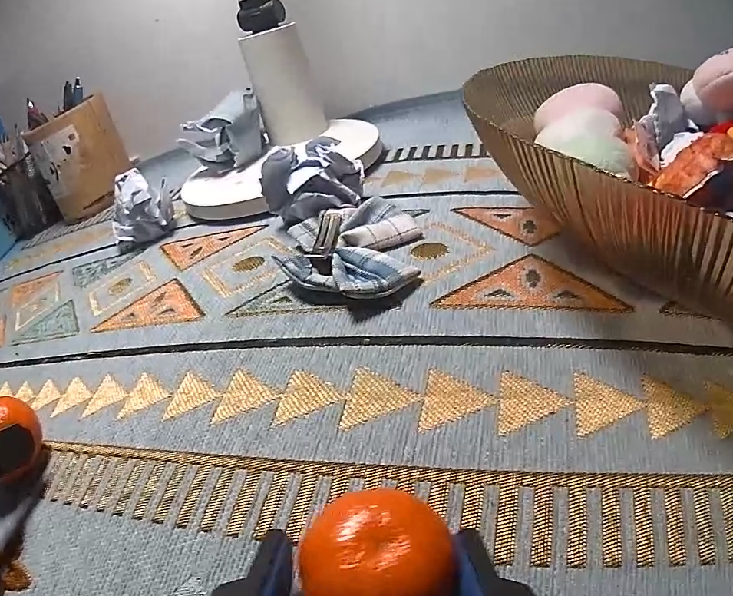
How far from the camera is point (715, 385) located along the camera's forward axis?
14.2cm

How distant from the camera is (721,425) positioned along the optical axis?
0.128m

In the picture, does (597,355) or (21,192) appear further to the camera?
(21,192)

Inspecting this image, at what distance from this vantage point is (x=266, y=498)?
5.61 inches

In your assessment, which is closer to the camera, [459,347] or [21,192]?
[459,347]

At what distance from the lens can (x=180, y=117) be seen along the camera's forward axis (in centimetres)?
46.0

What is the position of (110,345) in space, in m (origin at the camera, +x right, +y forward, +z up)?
(-0.144, 0.239, -0.019)

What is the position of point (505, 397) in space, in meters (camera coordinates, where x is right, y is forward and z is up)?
(0.049, 0.157, -0.033)

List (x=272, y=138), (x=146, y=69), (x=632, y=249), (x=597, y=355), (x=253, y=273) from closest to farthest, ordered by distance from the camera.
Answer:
(x=632, y=249) → (x=597, y=355) → (x=253, y=273) → (x=272, y=138) → (x=146, y=69)

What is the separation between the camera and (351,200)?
0.855ft

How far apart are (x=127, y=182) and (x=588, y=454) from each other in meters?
0.327

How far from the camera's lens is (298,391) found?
179mm

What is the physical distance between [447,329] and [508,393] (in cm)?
4.1

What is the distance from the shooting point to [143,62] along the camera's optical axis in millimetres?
421

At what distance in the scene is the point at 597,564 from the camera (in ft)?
0.340

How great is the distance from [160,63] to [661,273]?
0.485m

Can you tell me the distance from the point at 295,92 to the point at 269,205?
0.133 metres

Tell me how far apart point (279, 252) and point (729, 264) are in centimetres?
22.2

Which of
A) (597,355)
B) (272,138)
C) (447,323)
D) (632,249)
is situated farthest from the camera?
(272,138)

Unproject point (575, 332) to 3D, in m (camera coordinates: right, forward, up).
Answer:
(0.083, 0.176, -0.010)

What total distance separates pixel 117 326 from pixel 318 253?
131 millimetres

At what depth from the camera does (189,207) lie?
0.331m

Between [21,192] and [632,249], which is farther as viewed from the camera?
[21,192]
